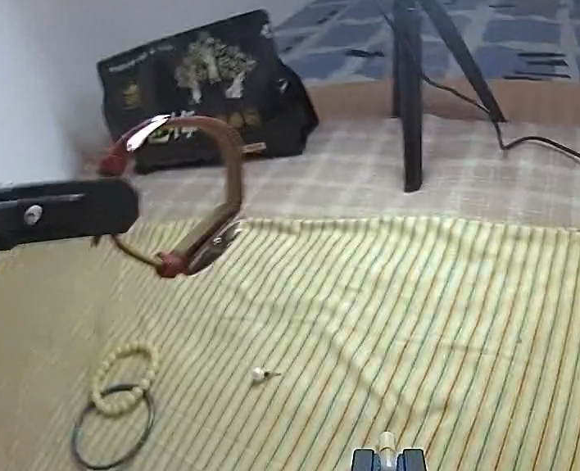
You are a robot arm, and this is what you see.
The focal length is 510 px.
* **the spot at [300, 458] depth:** 25.5 cm
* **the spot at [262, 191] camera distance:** 47.2 cm
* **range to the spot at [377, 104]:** 54.9 cm
